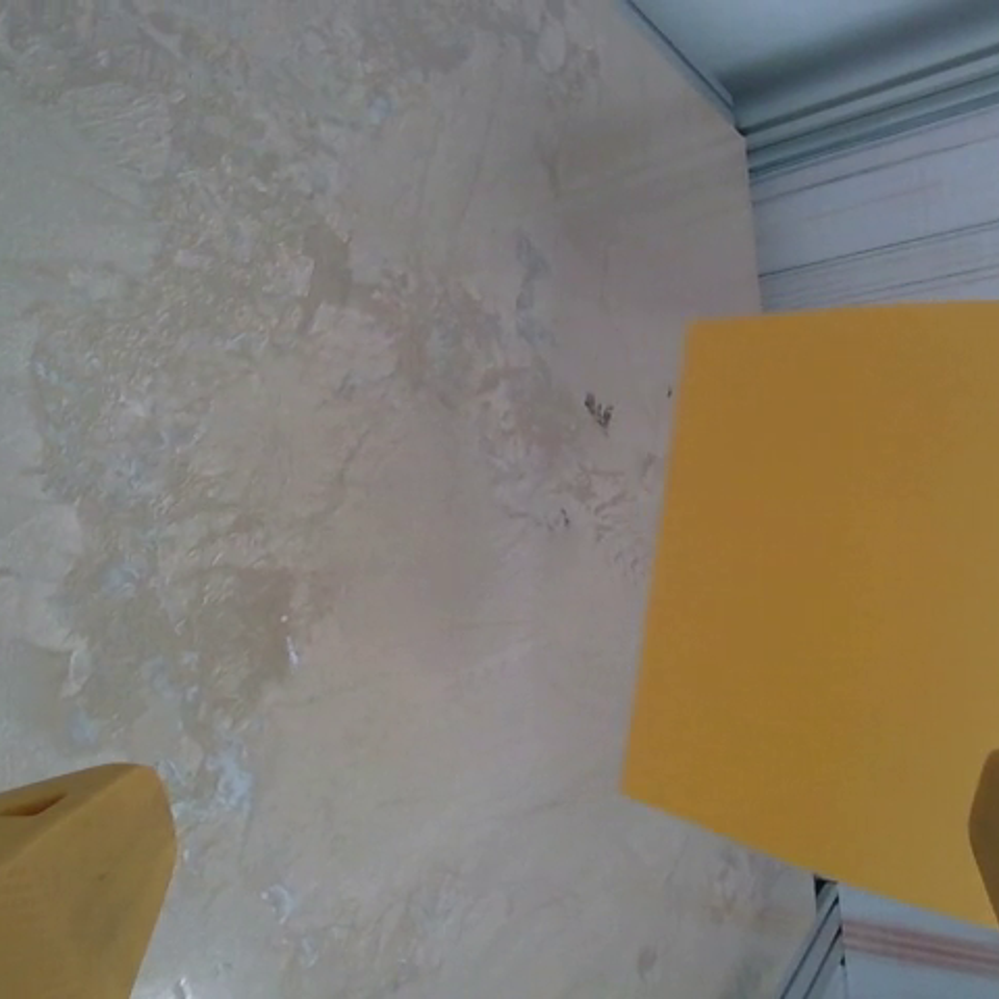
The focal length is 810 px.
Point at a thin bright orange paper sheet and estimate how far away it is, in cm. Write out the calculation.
Position in the image: (945, 525)
Edge pixels: (894, 895), (977, 305)
Apparent span = sqrt((977 - 894)^2 + (895 - 305)^2) = 596 px
True span: about 17.8 cm
Distance from the camera = focal length * true span / apparent span = 810 * 17.8 / 596 = 24.2 cm
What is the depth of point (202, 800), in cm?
23.8
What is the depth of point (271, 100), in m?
0.28
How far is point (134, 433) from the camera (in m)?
0.23
